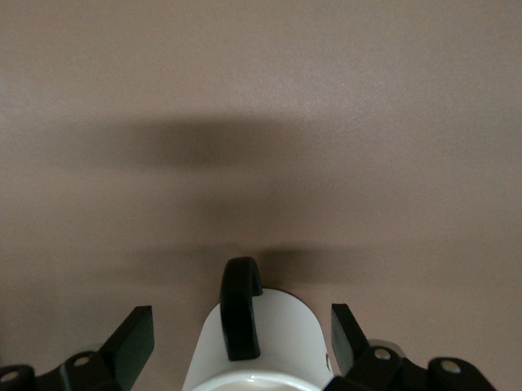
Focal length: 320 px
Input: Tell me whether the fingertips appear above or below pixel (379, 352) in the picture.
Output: Above
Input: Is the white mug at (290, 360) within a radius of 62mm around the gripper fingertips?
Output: Yep
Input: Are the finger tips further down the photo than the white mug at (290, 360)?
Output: Nope
